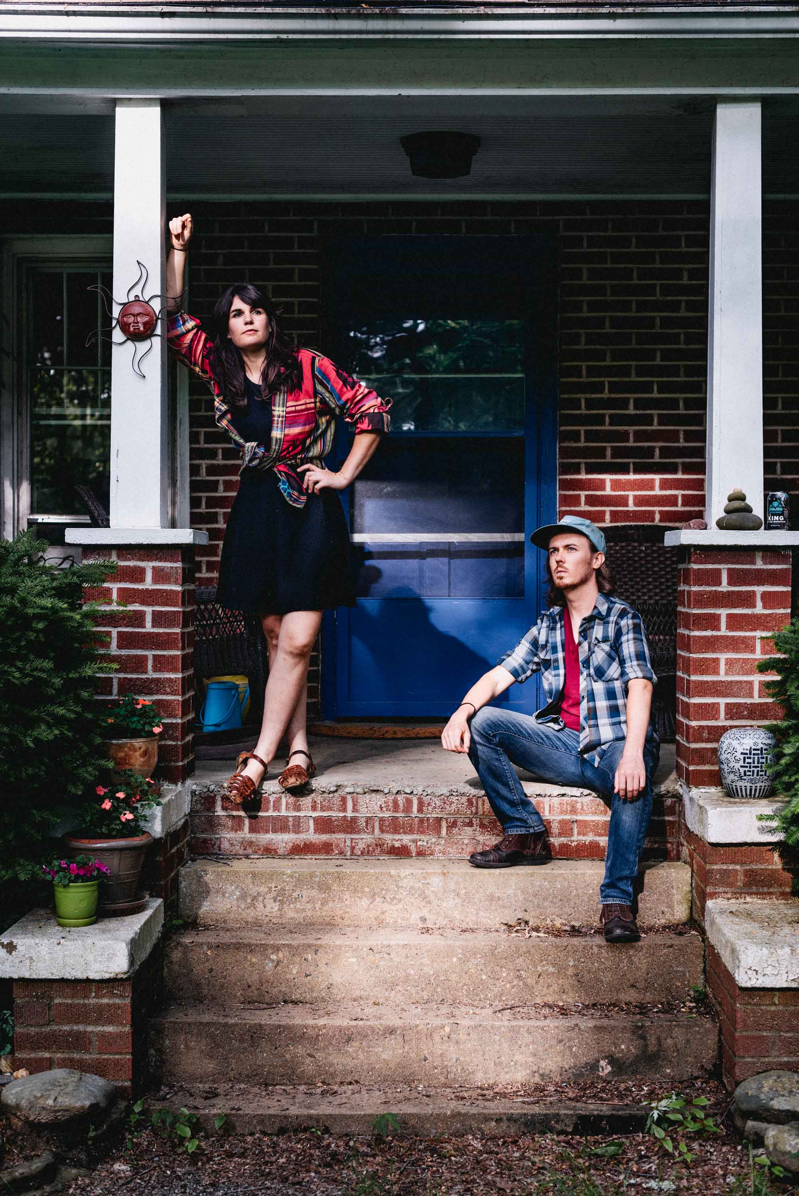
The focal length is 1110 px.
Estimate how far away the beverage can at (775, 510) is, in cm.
400.0
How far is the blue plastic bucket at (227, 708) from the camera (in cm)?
487.5
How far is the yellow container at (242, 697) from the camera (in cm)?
505.1
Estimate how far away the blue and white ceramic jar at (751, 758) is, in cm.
367.6
